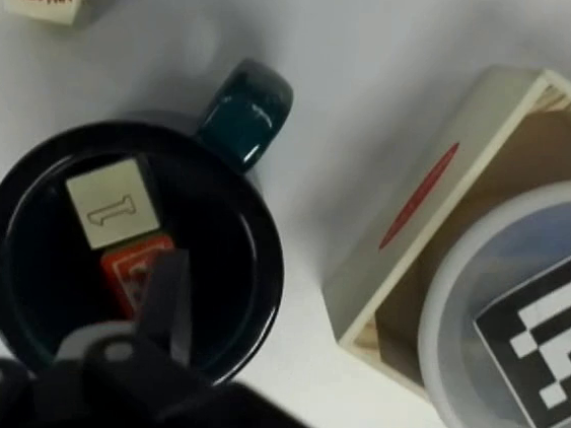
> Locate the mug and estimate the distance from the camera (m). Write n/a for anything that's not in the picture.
(258,248), 0.261 m
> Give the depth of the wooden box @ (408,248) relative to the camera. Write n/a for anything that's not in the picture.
Around 0.283 m.
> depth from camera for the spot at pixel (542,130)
I'd estimate 0.291 m.
